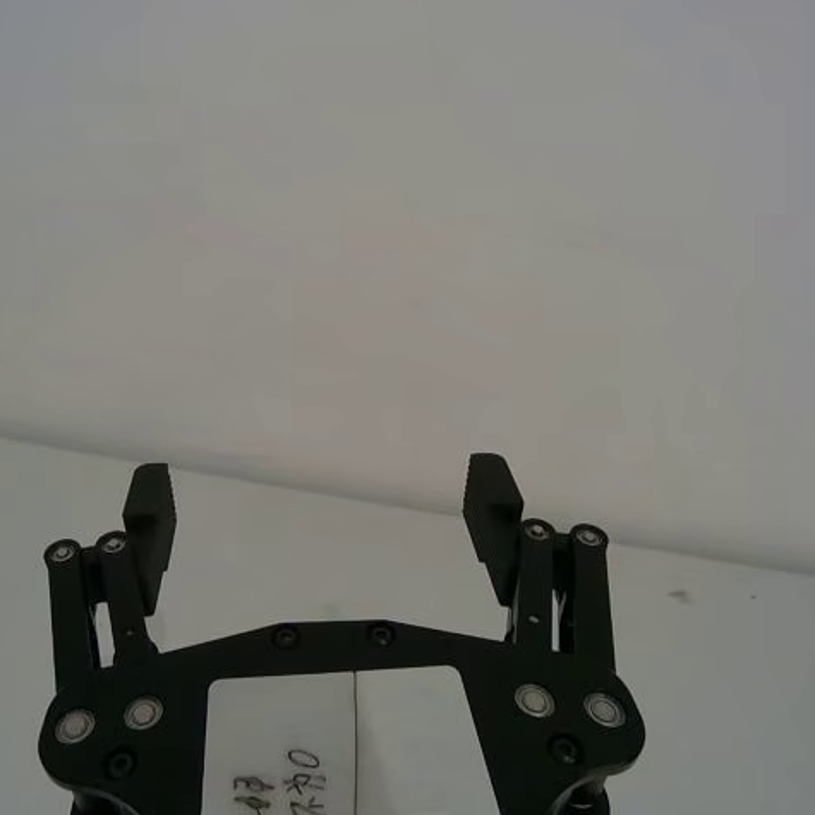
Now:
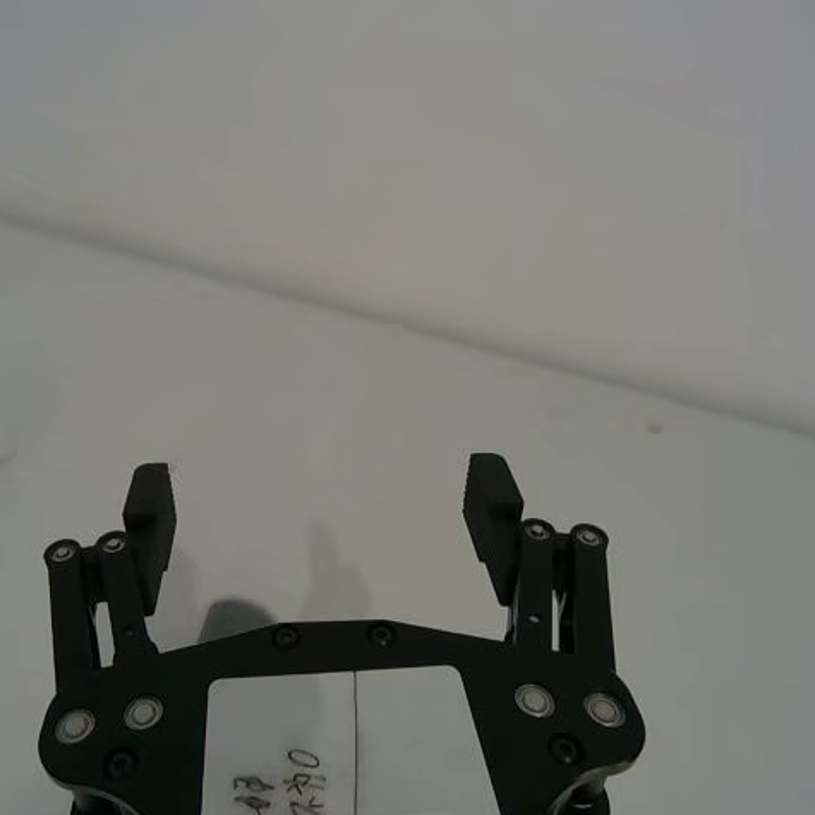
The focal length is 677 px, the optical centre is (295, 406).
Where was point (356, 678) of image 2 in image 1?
on the gripper
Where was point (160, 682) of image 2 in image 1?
on the gripper
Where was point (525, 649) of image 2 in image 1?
on the gripper
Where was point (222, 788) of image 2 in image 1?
on the gripper
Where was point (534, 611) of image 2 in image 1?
on the gripper
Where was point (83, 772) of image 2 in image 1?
on the gripper
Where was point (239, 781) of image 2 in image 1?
on the gripper
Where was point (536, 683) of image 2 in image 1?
on the gripper
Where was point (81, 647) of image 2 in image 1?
on the gripper
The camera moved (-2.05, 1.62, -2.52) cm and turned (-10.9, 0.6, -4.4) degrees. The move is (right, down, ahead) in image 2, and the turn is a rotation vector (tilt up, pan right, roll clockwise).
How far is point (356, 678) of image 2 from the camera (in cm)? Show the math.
In image 1: it moves with the camera, so can't triangulate
Depth by eye ~ 11.0 cm
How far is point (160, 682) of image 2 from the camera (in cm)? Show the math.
In image 1: it moves with the camera, so can't triangulate
Depth by eye ~ 11.1 cm
